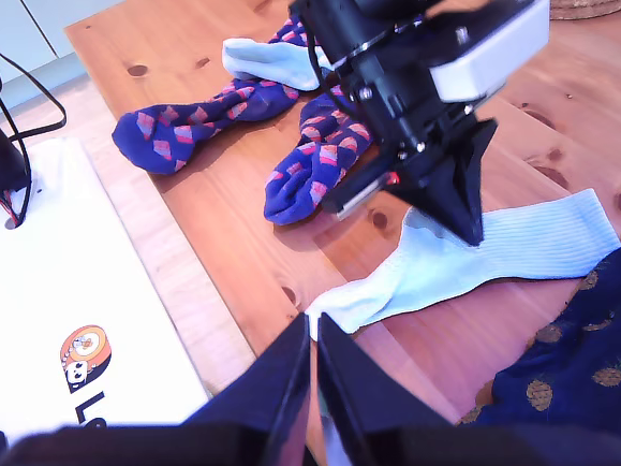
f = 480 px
Query: How far is pixel x=165, y=150 located from the pale blue sock near x=513, y=245, in metres?
Result: 0.319 m
Query: Of the pale blue sock near x=513, y=245 and the dark navy sock near x=577, y=386, which one is farther from the camera?
Result: the pale blue sock
Query: Estimate the camera's range to pixel x=76, y=93. (in metres)
Result: 2.071 m
Query: Which object has the greater depth, pixel x=378, y=23 or pixel x=29, y=142?
Result: pixel x=29, y=142
Query: Is the white sheet near x=63, y=289 nearer than 0.3 m to the camera or not? (yes/no)
Result: no
Query: distance from the white sheet near x=63, y=289 to the dark navy sock near x=577, y=386, in metres?
Result: 0.363 m
Query: How much is the distance from pixel x=60, y=376 to pixel x=378, y=23, in metres?
Result: 0.310 m
Query: Give me the depth of pixel x=60, y=376. (in metres)
Result: 0.336 m
